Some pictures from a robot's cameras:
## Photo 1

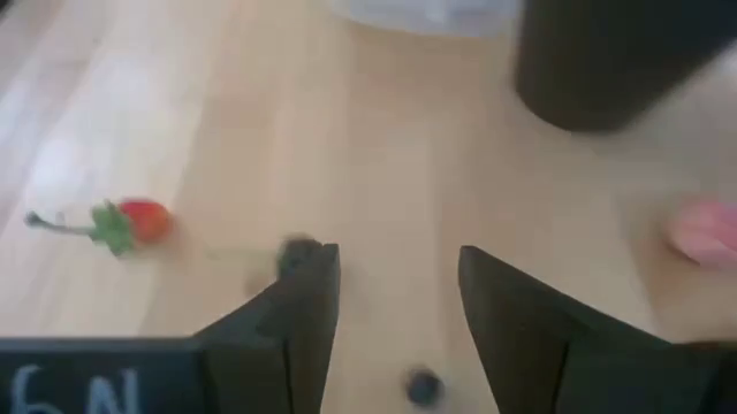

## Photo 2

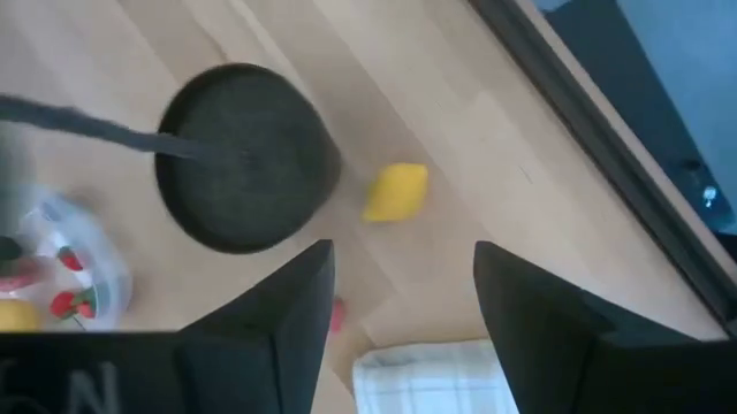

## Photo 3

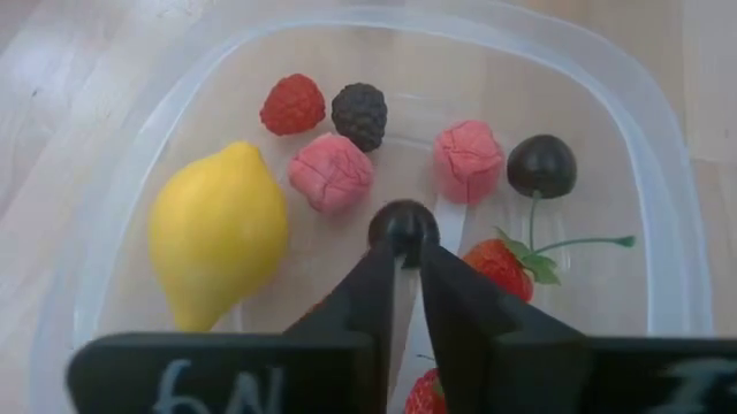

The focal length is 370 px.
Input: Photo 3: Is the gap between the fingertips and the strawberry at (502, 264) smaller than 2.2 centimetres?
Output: No.
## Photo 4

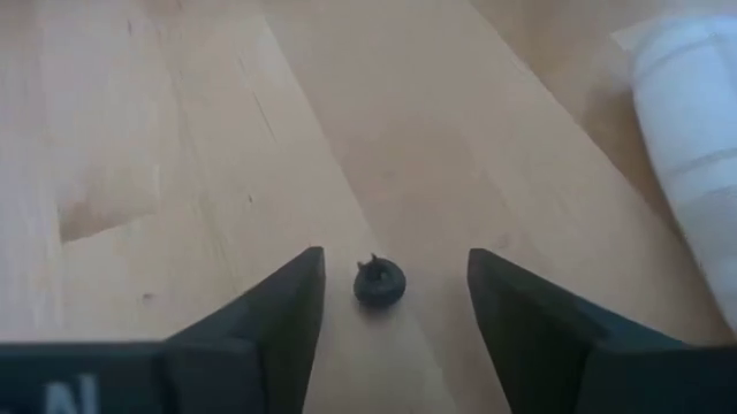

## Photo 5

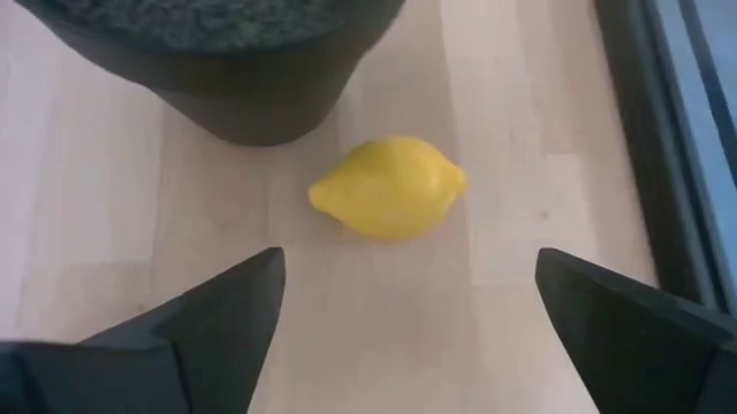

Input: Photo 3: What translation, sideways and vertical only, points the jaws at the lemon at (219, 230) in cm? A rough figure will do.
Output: Jog 6 centimetres left and 1 centimetre up.
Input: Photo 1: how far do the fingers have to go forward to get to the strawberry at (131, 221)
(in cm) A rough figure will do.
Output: Approx. 8 centimetres.
